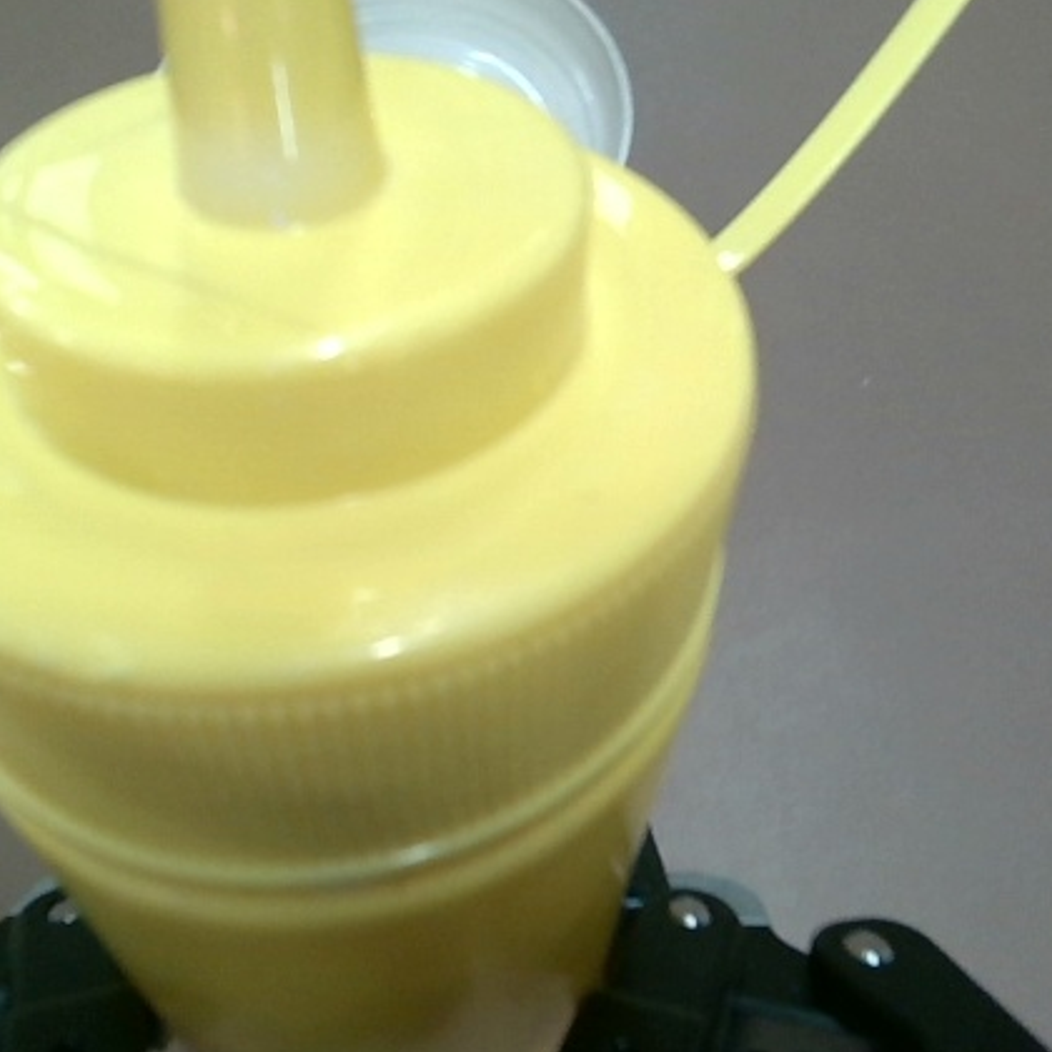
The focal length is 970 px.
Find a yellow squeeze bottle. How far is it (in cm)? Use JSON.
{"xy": [281, 459], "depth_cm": 7.5}
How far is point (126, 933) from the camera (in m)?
0.09
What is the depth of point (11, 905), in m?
0.30
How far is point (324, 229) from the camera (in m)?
0.08
